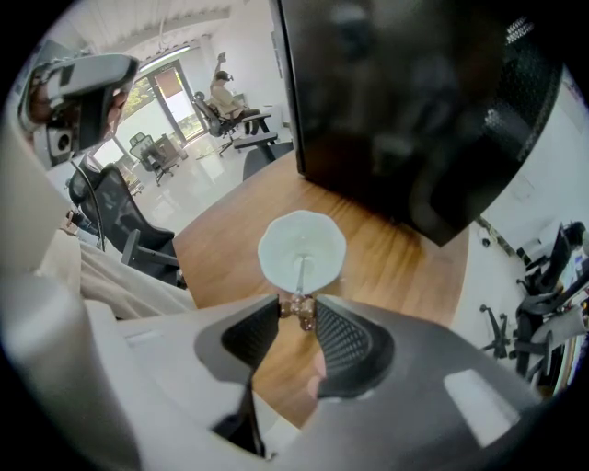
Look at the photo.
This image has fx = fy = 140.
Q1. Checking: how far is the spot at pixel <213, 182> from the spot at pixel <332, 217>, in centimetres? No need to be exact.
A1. 228 centimetres

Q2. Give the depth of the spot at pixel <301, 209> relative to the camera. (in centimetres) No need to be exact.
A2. 31 centimetres

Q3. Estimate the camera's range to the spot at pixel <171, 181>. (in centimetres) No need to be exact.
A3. 231 centimetres

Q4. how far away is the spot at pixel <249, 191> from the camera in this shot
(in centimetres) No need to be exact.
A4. 36 centimetres

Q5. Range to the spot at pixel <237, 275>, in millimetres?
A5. 241 millimetres

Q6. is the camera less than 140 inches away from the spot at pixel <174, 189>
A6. yep

